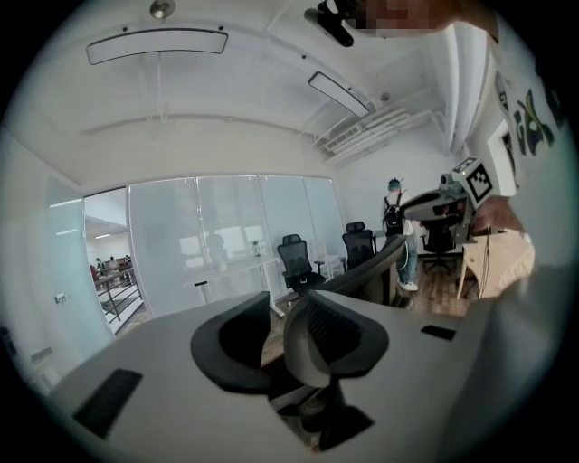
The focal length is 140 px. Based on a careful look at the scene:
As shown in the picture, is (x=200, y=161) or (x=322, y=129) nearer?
(x=200, y=161)

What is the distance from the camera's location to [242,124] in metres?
2.395

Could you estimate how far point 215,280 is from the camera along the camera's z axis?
1905mm

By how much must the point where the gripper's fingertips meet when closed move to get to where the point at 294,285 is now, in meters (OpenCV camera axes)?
(0.074, 0.801, 1.883)

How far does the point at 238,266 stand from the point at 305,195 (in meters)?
2.119

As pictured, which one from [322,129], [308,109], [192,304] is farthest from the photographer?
[322,129]

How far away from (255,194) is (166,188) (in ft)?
4.998

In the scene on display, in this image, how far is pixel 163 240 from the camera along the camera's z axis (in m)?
1.592

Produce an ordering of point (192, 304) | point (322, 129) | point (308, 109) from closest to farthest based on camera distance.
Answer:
point (192, 304) < point (308, 109) < point (322, 129)

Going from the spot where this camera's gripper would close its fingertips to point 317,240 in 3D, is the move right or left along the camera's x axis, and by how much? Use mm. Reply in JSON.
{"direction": "right", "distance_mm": 662}

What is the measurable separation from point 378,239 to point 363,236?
1093 mm

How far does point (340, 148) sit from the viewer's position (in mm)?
2950

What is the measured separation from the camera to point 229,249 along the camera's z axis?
2110 millimetres

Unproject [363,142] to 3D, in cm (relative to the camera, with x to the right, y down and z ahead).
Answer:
(166.1, -195.7, 253.7)

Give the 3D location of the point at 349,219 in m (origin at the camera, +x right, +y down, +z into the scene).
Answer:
(1.692, -0.285, 3.624)

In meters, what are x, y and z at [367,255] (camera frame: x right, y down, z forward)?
(1.352, 0.449, 2.138)

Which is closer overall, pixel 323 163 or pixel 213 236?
pixel 213 236

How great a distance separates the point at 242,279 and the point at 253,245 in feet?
2.025

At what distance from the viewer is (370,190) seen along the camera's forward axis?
3.042 metres

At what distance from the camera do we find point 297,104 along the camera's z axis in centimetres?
201.6

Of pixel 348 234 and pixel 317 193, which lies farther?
pixel 317 193

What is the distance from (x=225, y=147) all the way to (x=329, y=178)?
275.0 centimetres

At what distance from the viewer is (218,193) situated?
6.910 ft

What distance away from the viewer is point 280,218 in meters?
2.671

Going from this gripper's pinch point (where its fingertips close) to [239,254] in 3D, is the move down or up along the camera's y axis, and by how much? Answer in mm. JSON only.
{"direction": "down", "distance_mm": 367}

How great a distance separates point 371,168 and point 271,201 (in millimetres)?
2591

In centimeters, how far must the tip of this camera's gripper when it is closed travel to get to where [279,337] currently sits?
186.7
